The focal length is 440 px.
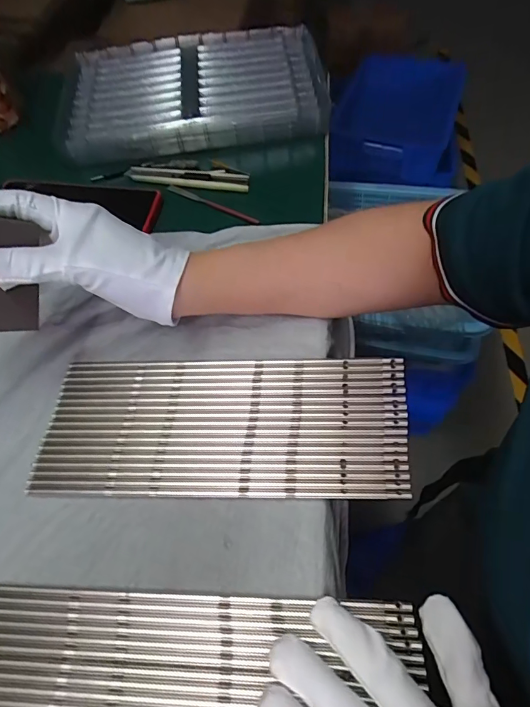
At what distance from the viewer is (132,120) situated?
45.0 centimetres

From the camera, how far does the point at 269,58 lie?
484 mm

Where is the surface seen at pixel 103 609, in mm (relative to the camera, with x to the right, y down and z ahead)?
(-96, 151, 259)

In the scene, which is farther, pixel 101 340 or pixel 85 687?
pixel 101 340

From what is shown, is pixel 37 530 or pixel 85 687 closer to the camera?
pixel 85 687

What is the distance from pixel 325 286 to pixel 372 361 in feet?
0.21

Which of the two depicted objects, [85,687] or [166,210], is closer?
[85,687]

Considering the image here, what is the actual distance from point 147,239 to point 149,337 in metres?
0.09

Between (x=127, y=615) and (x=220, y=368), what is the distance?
168 mm

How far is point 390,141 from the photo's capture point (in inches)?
45.68

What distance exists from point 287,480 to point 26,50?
2.723ft

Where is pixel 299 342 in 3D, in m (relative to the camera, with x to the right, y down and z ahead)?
(0.027, -0.008, 0.340)

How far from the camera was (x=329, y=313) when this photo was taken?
341 mm

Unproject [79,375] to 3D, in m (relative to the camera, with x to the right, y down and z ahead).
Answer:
(-0.144, 0.017, 0.338)

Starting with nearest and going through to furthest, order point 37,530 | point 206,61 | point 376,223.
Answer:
point 37,530
point 376,223
point 206,61

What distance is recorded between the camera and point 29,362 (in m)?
0.35

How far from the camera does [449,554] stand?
0.36 metres

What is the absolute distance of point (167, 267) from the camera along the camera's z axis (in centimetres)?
29.1

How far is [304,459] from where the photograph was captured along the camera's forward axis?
0.29 meters

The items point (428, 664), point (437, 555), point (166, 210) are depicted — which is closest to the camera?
point (428, 664)

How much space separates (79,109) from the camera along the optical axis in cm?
46.3

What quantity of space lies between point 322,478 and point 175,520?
9.9 centimetres

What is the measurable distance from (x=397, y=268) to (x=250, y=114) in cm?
24.3
